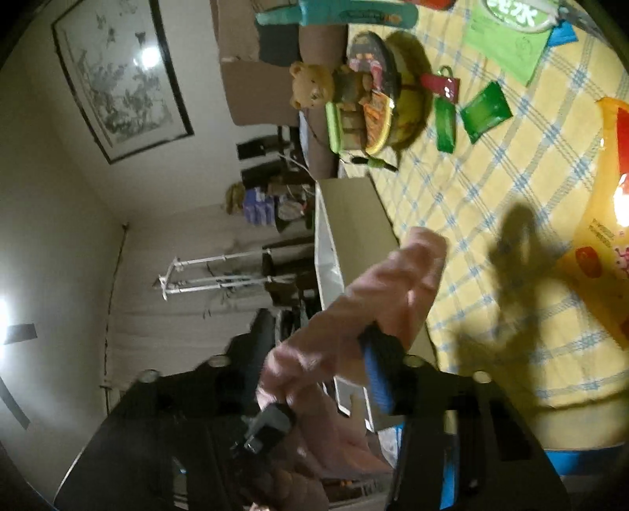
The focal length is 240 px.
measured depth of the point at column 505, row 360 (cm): 13
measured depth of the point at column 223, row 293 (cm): 196
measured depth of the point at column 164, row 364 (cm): 164
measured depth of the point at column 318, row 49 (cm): 69
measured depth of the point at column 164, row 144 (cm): 169
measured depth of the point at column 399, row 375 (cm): 7
